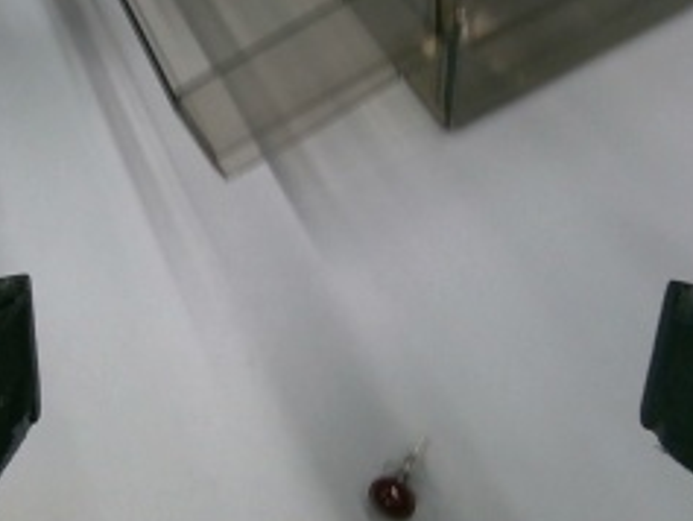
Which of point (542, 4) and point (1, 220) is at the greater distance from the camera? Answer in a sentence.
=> Of point (542, 4) and point (1, 220), the camera is farther from point (1, 220).
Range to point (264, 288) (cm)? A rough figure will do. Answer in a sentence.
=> In camera coordinates, point (264, 288) has a depth of 18 cm.
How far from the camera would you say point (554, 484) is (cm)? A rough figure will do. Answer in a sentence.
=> The estimated depth of point (554, 484) from the camera is 16 cm.
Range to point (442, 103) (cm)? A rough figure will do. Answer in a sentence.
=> In camera coordinates, point (442, 103) has a depth of 19 cm.
